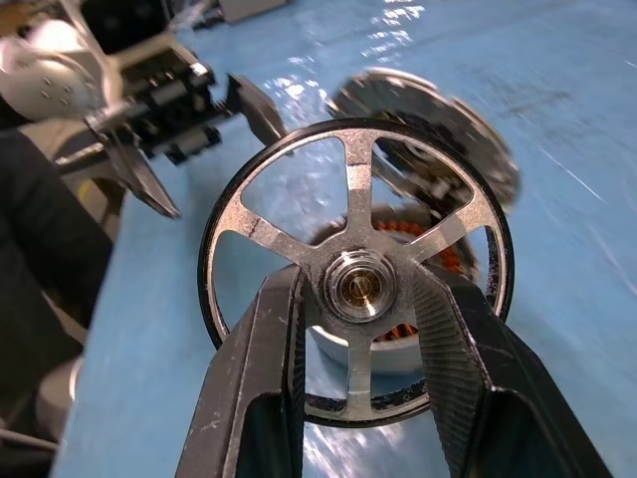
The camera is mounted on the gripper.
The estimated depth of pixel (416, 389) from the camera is 10.5 cm.
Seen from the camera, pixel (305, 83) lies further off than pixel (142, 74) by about 23.9 cm.
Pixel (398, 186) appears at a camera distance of 20.4 cm.
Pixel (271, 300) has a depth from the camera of 7.7 cm.
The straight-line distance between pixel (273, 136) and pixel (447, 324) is 15.6 cm.
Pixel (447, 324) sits 7.4 cm from the camera.
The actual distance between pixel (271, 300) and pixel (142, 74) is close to 19.9 cm.
